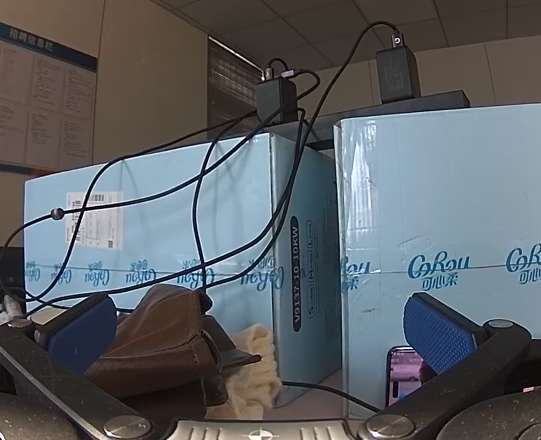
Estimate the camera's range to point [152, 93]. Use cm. 292.4 centimetres
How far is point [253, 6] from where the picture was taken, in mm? 3128 millimetres
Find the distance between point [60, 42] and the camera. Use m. 2.215 metres
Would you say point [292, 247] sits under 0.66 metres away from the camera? yes
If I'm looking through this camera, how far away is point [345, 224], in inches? 15.0 inches
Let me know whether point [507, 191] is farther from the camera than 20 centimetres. yes
